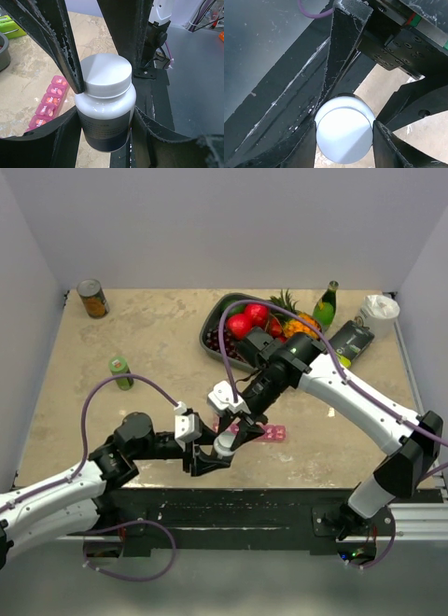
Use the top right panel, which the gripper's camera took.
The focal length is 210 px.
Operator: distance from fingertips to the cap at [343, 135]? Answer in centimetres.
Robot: The gap is 1.2 cm.
